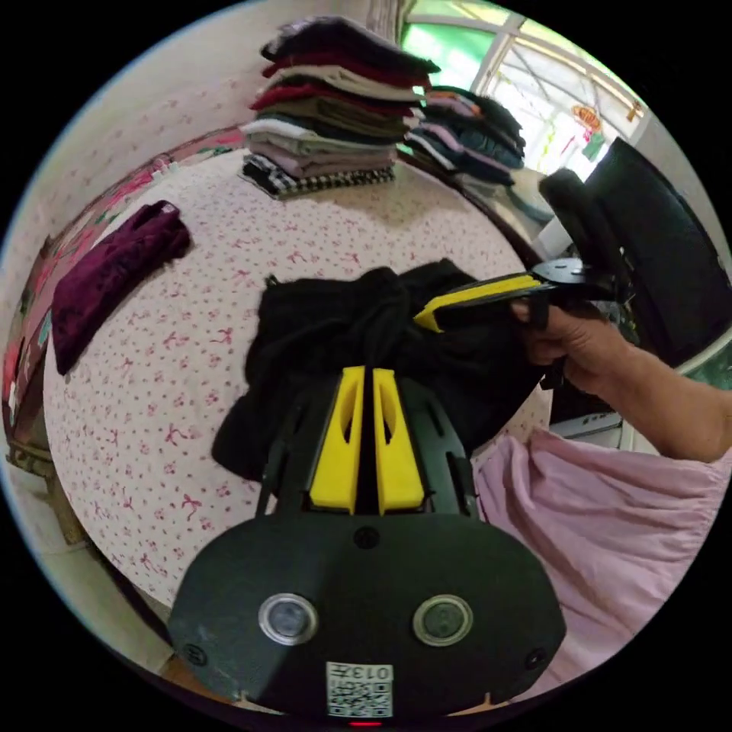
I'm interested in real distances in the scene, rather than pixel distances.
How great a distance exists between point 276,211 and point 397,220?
299mm

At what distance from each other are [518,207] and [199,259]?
50.31 inches

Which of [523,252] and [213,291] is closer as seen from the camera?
[213,291]

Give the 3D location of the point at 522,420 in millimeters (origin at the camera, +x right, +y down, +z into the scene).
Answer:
(295, 94, 347)

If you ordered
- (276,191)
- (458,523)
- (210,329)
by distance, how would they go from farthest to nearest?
1. (276,191)
2. (210,329)
3. (458,523)

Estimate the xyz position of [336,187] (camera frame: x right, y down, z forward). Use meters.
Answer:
(-0.095, -0.522, 0.476)

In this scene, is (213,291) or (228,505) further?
(213,291)

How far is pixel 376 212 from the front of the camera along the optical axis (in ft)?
1.514

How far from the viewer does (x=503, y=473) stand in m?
0.285

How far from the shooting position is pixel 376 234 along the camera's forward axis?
0.426 m

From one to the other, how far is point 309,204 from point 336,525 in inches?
23.91

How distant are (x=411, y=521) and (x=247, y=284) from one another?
397mm

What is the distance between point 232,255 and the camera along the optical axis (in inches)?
13.12

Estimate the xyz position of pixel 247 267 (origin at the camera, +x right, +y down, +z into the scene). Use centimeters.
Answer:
(-22.5, -19.1, 33.0)

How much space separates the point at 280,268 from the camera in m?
0.343

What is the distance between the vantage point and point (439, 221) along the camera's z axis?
51.1 cm

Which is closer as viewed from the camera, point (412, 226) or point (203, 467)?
point (203, 467)

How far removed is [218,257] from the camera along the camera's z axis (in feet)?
1.068

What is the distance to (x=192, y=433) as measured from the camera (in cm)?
22.6

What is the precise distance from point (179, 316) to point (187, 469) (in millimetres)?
247

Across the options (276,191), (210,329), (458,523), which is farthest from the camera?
(276,191)

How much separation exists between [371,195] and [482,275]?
380 millimetres

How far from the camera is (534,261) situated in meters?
0.566
